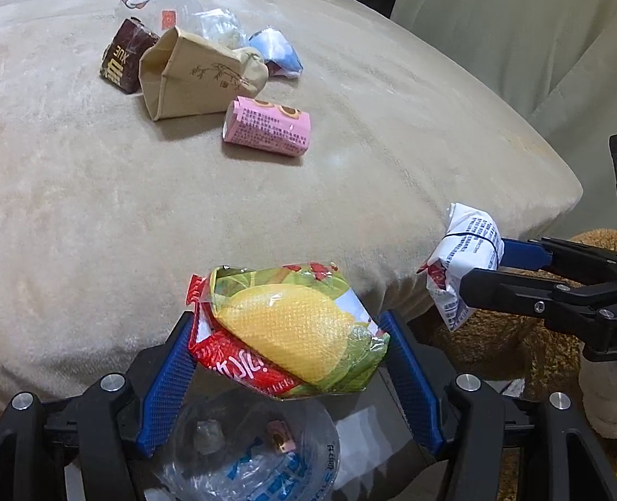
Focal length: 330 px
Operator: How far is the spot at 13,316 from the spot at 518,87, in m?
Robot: 1.637
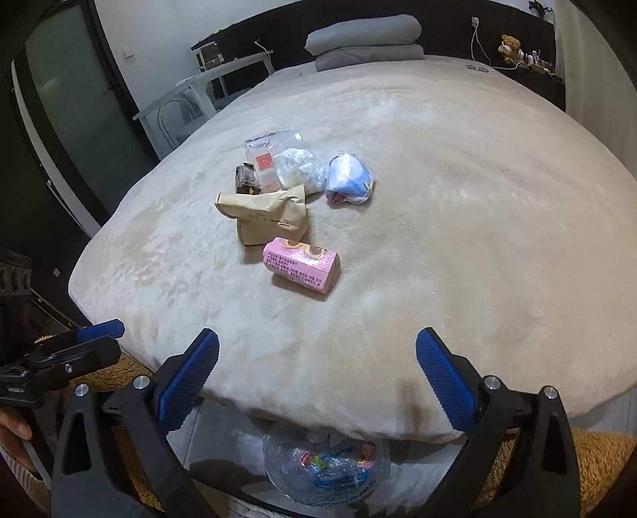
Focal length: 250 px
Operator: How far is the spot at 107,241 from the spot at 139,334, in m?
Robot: 0.329
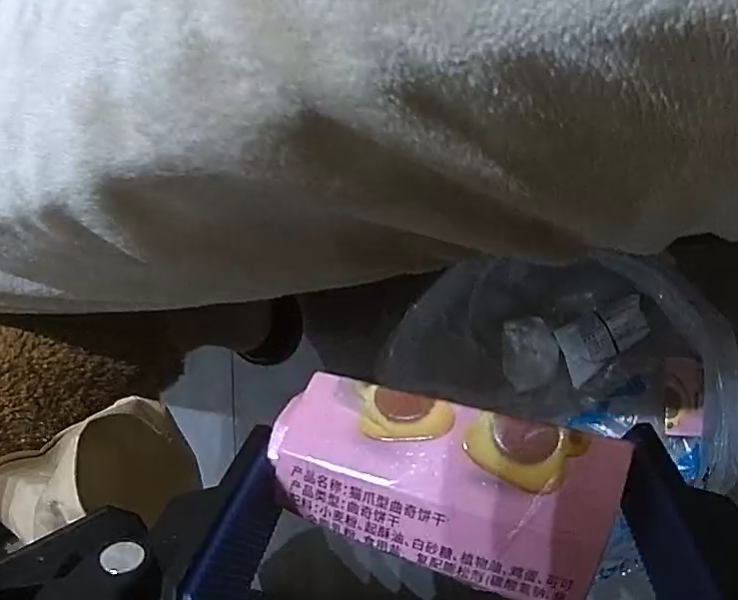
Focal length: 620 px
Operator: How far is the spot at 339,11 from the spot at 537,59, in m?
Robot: 0.033
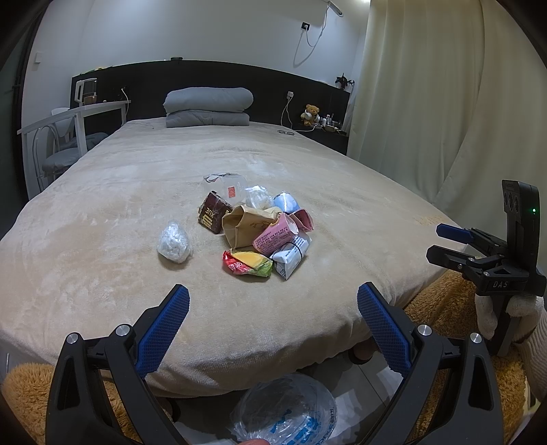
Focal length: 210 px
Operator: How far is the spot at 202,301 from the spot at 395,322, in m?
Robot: 0.224
